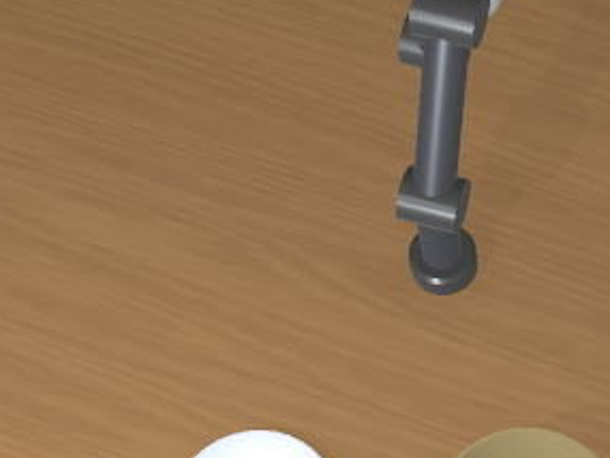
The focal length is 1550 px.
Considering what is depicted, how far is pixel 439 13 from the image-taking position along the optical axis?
4.273 ft

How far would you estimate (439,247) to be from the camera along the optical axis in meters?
1.49

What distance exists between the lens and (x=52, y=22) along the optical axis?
177.6cm

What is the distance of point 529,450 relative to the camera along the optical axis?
4.698 feet

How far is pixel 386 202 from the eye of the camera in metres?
1.62
